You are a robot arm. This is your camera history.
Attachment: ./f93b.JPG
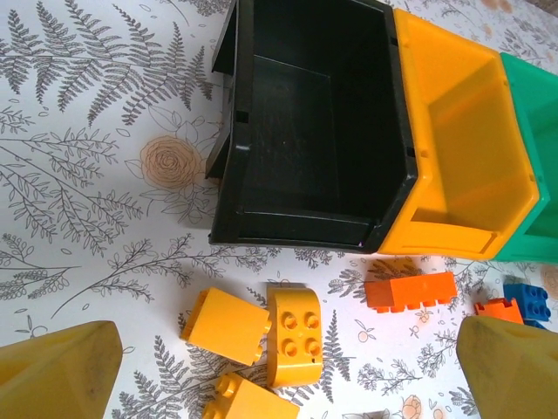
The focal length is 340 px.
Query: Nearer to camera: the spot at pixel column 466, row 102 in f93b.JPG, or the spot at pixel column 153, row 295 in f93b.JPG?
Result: The closer one is the spot at pixel column 153, row 295 in f93b.JPG.
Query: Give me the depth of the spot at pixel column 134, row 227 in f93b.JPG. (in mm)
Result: 213 mm, roughly.
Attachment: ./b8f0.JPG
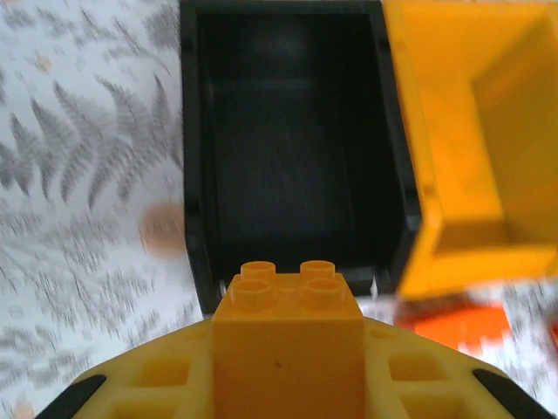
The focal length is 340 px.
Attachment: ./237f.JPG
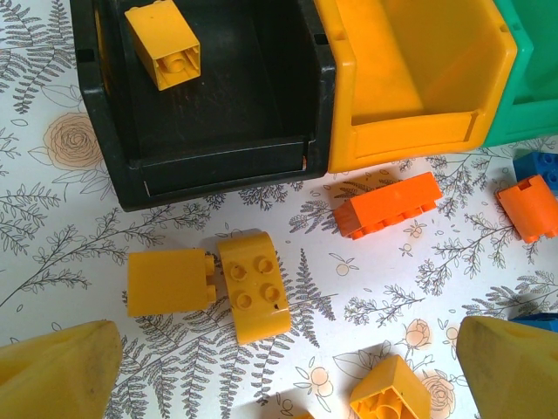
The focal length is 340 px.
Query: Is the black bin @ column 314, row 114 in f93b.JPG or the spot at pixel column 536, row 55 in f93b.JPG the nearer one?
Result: The black bin @ column 314, row 114 in f93b.JPG is closest.
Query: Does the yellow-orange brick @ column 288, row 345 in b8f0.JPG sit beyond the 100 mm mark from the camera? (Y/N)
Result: N.
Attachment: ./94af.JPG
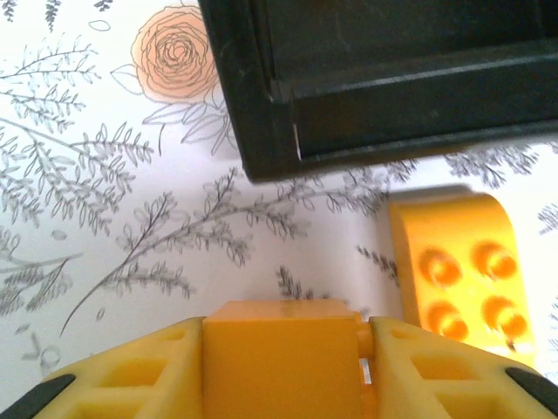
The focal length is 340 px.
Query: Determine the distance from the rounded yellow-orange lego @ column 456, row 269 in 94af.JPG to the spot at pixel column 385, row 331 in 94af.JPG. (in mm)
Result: Looks like 33 mm.
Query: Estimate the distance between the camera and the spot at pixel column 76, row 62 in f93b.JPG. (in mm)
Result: Around 228 mm.
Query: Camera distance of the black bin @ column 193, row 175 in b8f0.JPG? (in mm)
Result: 167 mm.
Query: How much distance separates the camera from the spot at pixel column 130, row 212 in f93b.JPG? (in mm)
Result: The spot at pixel column 130, row 212 in f93b.JPG sits about 215 mm away.
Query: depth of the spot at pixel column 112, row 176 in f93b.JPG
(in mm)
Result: The camera is 216 mm from the spot at pixel column 112, row 176 in f93b.JPG.
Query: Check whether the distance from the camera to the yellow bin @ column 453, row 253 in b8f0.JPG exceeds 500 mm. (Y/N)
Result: N.
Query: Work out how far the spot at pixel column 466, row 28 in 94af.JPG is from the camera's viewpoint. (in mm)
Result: 123 mm from the camera.
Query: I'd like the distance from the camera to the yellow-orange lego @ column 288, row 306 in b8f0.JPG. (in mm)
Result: Its depth is about 70 mm.
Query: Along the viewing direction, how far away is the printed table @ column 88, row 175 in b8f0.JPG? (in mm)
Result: Looks like 239 mm.
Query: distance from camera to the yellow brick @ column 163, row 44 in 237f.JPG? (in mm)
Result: Roughly 206 mm.
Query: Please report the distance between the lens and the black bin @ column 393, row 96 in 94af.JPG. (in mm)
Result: Looks like 82 mm.
